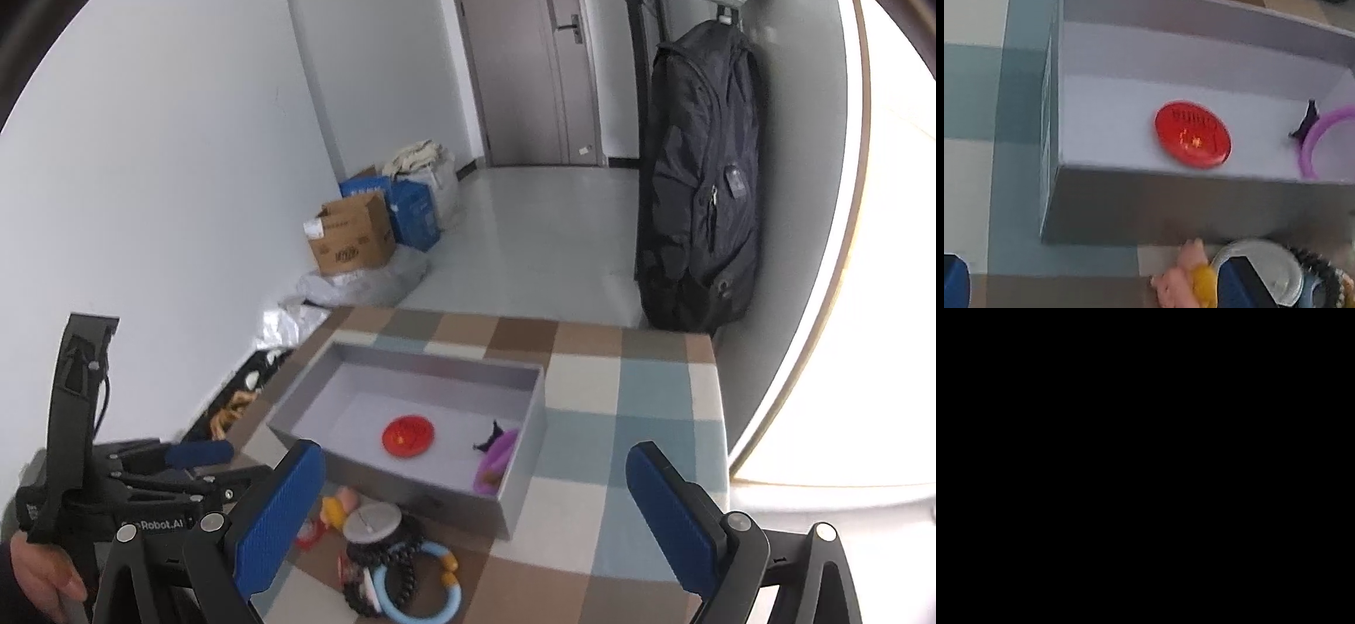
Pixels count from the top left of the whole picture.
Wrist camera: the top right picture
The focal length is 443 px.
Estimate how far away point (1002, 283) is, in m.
0.168
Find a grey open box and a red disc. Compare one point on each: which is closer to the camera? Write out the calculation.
Grey open box: pixel (1164, 200), depth ≈ 15.1 cm
Red disc: pixel (1194, 132), depth ≈ 22.0 cm
Comparison: 15.1 < 22.0
Answer: grey open box
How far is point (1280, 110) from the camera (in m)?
0.249
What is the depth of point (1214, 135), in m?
0.222
